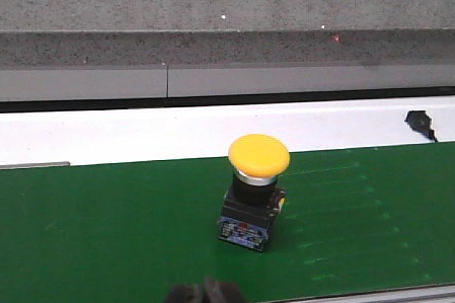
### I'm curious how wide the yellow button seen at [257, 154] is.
3.6cm

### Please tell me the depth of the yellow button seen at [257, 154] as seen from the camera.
29.9cm

